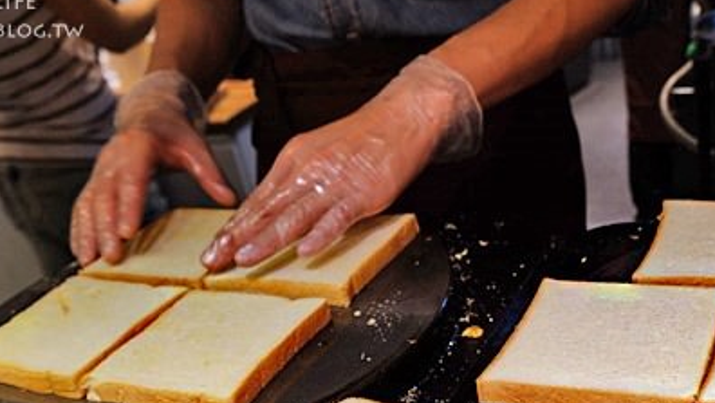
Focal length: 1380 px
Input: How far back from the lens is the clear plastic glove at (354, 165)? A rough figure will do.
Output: 86 cm.
